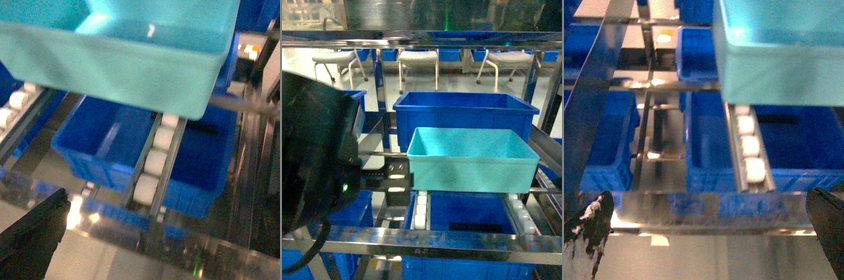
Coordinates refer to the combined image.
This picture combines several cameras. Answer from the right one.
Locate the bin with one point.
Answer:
[791,58]

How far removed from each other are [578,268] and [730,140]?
0.30m

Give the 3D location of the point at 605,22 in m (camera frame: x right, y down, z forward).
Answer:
(-0.172, -0.207, 0.408)

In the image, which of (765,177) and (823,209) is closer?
(823,209)

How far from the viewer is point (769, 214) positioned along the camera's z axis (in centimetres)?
26.9

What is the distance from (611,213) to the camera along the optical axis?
0.09 m

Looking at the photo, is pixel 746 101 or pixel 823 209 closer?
pixel 823 209

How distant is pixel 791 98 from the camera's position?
0.36m

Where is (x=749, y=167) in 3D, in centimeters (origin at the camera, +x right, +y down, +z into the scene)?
(5.7, 3.4, 30.1)

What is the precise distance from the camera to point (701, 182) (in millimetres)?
550

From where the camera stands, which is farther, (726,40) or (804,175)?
(804,175)

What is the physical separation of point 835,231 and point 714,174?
1.491 ft

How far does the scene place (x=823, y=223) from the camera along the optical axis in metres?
0.09

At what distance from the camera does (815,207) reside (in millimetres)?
98

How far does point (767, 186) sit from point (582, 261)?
24.6 centimetres

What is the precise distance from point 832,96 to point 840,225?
13.08 inches

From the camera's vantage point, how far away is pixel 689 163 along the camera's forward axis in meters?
0.55

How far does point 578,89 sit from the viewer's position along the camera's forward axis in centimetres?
28.7
